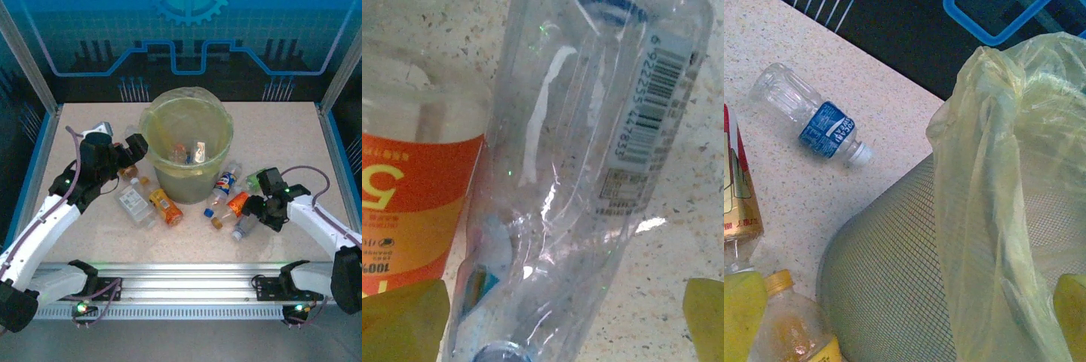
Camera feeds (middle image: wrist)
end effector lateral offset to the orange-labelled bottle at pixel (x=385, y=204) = Left 5.0 cm
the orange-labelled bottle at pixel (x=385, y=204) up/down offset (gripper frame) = Up 3.1 cm
